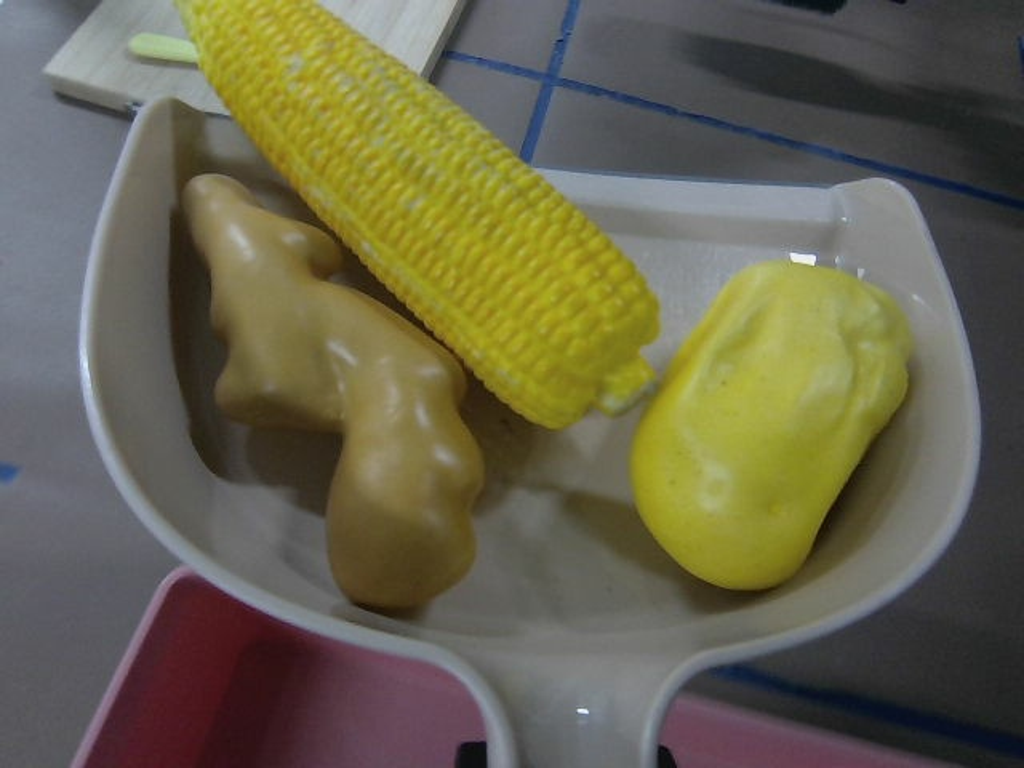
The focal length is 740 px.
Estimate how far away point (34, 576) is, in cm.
36.9
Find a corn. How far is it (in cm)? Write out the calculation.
Position in the image: (514, 279)
Edges: (353, 252), (481, 124)
Apparent span = sqrt((481 - 353)^2 + (252 - 124)^2) = 181 px
Actual span ≈ 4.7 cm
Depth = focal length * actual span / apparent span = 740 * 4.7 / 181 = 19.2 cm
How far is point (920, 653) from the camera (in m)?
0.397
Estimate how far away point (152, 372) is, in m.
0.188
